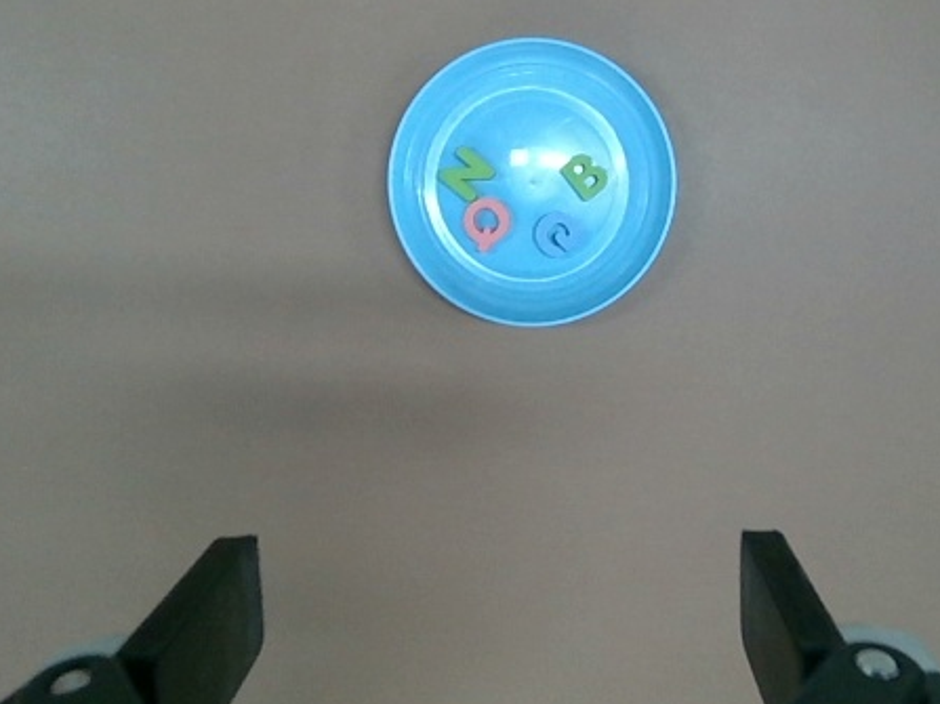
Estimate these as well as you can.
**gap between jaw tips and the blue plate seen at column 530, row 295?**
16.1in.

